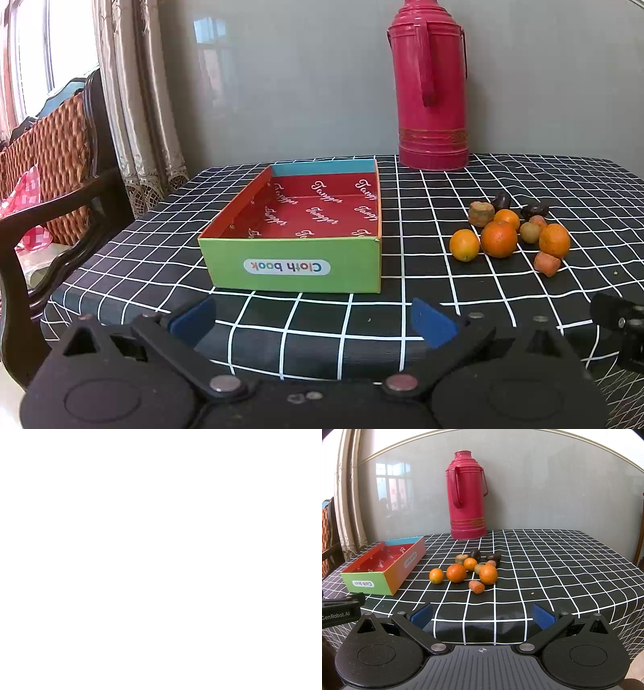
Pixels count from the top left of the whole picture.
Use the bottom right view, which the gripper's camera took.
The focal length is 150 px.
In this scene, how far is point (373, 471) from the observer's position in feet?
1.771

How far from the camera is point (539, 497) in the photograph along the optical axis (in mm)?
604

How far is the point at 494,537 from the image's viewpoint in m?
0.557

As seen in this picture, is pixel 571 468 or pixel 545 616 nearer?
pixel 545 616

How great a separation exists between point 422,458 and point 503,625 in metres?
0.762

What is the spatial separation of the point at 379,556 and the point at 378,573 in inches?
9.25

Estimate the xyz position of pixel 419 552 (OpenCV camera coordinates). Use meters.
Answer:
(-0.182, -0.044, 0.404)

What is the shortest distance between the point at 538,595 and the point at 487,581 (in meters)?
0.098

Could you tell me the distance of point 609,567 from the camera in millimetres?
310

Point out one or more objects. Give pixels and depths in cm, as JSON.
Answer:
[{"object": "colourful open box", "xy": [372, 583], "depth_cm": 24.9}, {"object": "tall red thermos", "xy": [468, 495], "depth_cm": 48.7}]

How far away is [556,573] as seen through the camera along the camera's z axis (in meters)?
0.312

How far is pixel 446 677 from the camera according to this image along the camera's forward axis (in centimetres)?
3.9

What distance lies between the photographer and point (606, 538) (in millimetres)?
656

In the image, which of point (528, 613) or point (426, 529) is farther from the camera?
point (426, 529)

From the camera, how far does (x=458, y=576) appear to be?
0.293m

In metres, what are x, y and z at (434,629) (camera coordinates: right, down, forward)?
(-0.073, 0.094, 0.207)

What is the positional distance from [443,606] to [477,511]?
404mm

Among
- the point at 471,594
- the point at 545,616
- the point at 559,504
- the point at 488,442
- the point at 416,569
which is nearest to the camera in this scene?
the point at 545,616
